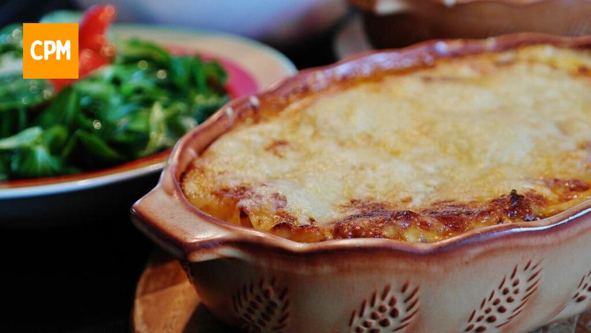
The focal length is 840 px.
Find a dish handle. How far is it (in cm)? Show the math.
Pixel: (178, 224)
Edge pixels: (139, 199), (230, 256)
Apparent span = sqrt((230 - 139)**2 + (256 - 199)**2) = 107 px
Physical span ~ 5.6 cm
Distance = focal length * physical span / apparent span = 840 * 5.6 / 107 = 44.0 cm
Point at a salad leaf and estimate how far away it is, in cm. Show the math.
Pixel: (35, 162)
Edge pixels: (10, 161), (63, 165)
Apparent span = sqrt((63 - 10)**2 + (165 - 161)**2) = 53 px
Physical span ~ 4.0 cm
Distance = focal length * physical span / apparent span = 840 * 4.0 / 53 = 63.4 cm
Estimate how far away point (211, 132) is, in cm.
52.9
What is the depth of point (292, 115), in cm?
55.7
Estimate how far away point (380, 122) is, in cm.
54.3
